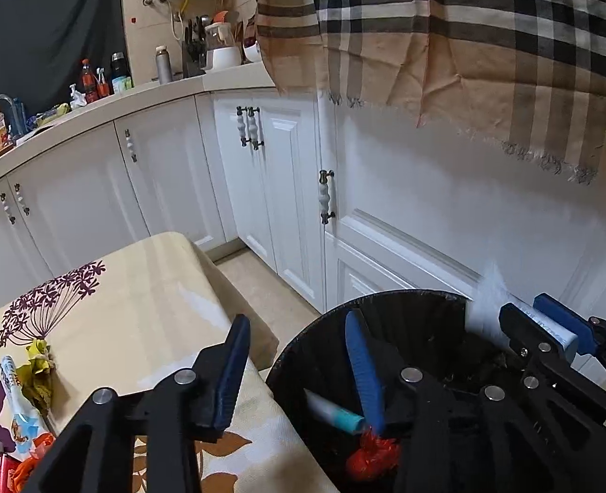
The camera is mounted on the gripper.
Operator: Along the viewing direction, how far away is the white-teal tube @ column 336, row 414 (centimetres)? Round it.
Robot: 26 cm
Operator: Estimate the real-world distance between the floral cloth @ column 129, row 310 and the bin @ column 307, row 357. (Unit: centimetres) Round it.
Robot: 17 cm
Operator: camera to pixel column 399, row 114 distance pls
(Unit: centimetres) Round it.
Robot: 37 cm
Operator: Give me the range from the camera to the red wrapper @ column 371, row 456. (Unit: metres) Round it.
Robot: 0.24 m
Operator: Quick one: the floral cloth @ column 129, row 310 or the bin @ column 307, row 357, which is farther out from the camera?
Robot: the bin
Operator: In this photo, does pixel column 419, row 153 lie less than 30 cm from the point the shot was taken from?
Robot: no
